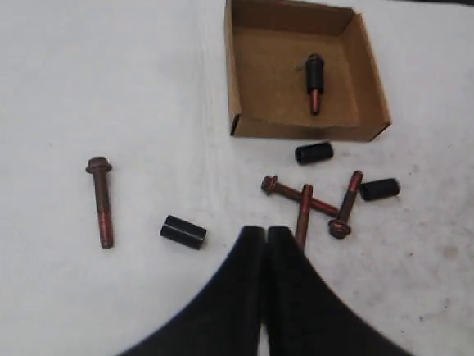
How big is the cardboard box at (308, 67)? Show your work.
Physical span: about 15.6 cm
Opposite edges: (227, 65), (378, 70)
Span in pixels = sqrt((378 - 227)^2 + (70 - 65)^2) = 151 px
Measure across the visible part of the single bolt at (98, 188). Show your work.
Physical span: about 7.0 cm
Opposite edges: (98, 157), (99, 243)
Span in pixels = sqrt((99 - 98)^2 + (243 - 157)^2) = 86 px
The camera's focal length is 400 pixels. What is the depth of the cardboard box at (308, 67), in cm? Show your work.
Distance from the camera = focal length * physical span / span in pixels = 400 * 15.6 / 151 = 41.3 cm
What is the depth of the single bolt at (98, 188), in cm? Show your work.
Distance from the camera = focal length * physical span / span in pixels = 400 * 7.0 / 86 = 32.6 cm
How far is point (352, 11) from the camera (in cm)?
45.7
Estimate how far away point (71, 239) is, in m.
0.314
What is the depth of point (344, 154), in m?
0.407
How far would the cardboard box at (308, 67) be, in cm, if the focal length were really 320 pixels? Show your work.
Distance from the camera = focal length * physical span / span in pixels = 320 * 15.6 / 151 = 33.1 cm
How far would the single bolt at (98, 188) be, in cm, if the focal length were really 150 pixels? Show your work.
Distance from the camera = focal length * physical span / span in pixels = 150 * 7.0 / 86 = 12.2 cm
